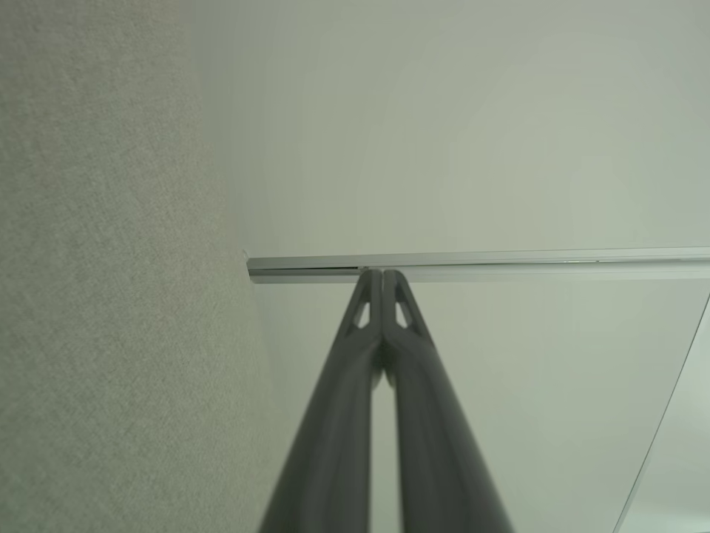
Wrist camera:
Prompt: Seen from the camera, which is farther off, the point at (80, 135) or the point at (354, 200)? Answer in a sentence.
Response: My answer is the point at (354, 200).

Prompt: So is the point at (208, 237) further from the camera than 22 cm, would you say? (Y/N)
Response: Y

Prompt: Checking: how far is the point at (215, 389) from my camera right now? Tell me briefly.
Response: About 33.9 cm.

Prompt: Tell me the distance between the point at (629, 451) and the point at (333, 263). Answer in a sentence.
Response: I'd say 99.2 cm.

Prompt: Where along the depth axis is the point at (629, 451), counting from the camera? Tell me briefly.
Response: Estimated at 95.0 cm.

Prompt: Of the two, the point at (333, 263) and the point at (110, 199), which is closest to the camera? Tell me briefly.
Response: The point at (110, 199), it seems.

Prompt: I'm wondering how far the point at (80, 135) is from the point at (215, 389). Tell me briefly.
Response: approx 22.7 cm

